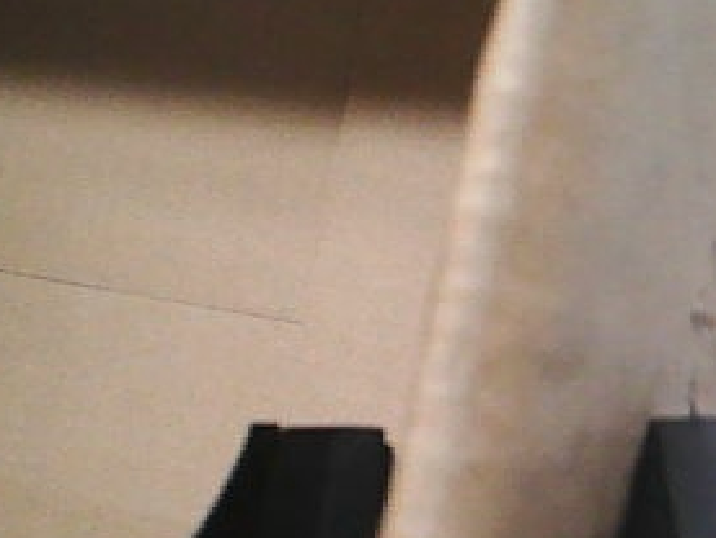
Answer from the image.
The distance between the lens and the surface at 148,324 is 38.9 cm.
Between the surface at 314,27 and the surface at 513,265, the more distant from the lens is the surface at 314,27.
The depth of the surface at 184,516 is 37.4 cm.
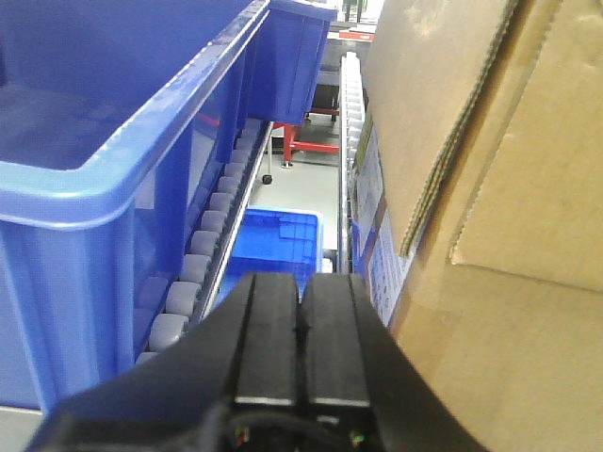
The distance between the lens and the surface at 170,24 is 55.9 cm.
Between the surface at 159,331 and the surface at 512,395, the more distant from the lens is the surface at 159,331.
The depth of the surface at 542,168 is 16.9 cm.
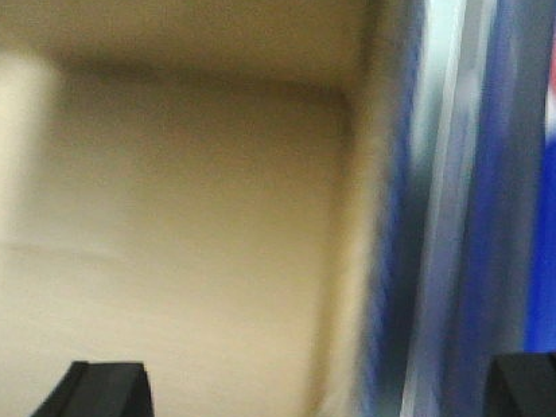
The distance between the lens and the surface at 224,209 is 39.7 cm.
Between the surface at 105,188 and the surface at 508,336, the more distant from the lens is the surface at 105,188.
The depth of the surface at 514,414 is 9.7 cm.
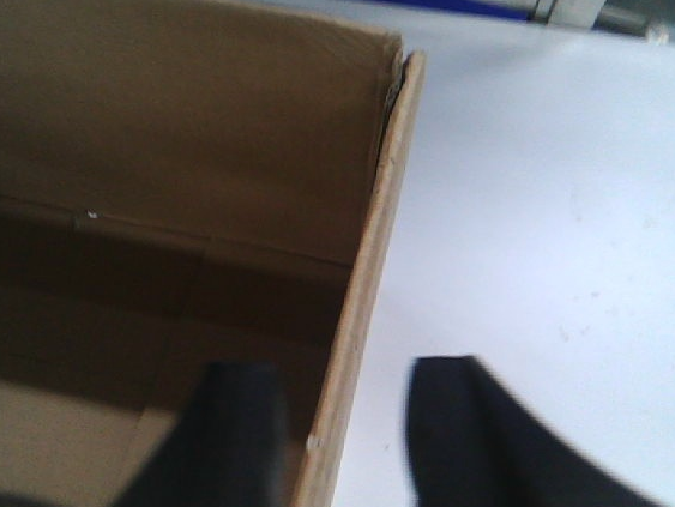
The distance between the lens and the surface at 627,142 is 57.0 cm.
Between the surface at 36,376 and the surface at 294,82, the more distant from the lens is the surface at 36,376.
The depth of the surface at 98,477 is 40.0 cm.
